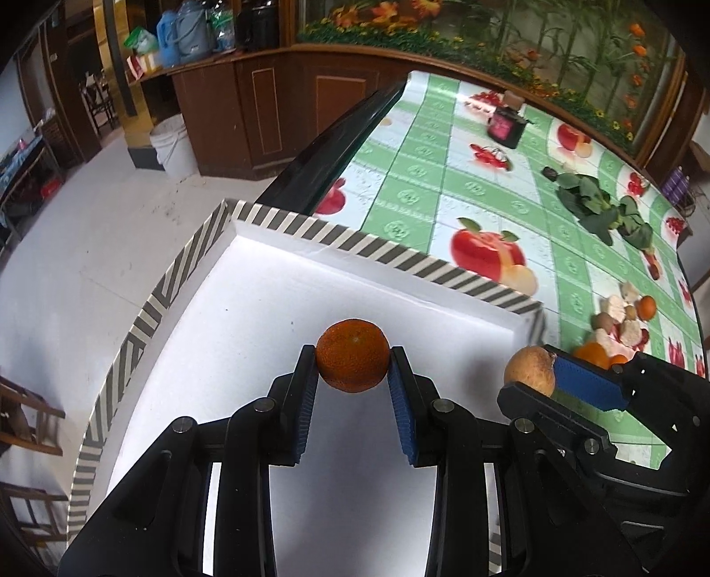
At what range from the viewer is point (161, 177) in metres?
1.436

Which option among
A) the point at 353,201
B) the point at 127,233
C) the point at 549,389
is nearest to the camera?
the point at 549,389

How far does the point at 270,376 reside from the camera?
147 mm

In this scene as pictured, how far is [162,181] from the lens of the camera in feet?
4.639

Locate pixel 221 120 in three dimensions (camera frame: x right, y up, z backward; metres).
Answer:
(-0.653, 0.850, -1.065)

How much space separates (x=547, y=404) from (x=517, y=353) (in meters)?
0.034

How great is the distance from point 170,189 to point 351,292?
5.796 ft

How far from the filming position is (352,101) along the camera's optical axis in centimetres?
103.8

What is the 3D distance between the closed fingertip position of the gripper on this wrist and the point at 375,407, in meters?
0.038

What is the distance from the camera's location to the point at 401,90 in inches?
16.43

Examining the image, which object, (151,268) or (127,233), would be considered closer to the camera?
(151,268)

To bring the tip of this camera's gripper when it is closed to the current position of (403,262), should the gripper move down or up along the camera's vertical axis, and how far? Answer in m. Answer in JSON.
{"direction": "up", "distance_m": 0.052}

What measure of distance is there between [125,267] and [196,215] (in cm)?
48.9

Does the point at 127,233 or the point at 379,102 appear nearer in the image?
the point at 379,102

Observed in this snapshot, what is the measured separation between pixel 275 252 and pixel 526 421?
7.03 inches

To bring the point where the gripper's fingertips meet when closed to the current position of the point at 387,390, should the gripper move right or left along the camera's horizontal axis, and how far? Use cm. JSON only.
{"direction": "right", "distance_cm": 2.1}

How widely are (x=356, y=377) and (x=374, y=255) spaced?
0.089 m

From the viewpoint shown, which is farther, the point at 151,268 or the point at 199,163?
the point at 199,163

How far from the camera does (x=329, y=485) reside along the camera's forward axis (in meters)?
0.119

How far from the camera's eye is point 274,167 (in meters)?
1.388

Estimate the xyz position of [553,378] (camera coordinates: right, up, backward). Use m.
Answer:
(0.090, -0.040, -0.094)

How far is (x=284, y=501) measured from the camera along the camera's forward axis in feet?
0.364

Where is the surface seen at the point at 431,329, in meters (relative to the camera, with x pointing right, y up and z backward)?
(0.053, -0.026, -0.175)

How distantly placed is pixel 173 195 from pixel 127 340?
167.3 cm

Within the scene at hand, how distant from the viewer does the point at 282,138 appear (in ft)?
4.130

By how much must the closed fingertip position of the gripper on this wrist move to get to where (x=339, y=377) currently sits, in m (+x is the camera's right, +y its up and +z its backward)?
(-0.005, 0.000, 0.025)

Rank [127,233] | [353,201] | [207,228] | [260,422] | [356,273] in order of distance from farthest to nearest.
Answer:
1. [127,233]
2. [353,201]
3. [356,273]
4. [207,228]
5. [260,422]
